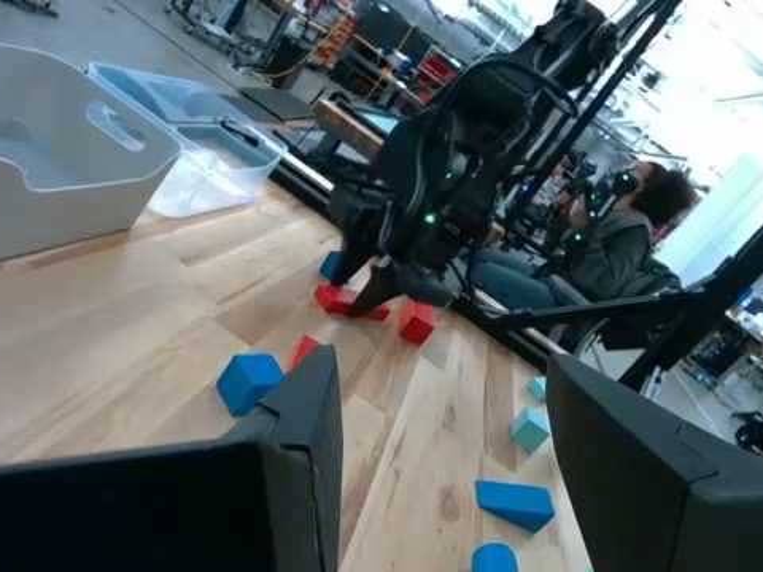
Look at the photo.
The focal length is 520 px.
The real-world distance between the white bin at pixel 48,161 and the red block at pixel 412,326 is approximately 37cm.
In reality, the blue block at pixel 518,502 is 3cm wide.
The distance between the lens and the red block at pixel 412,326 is 59cm.
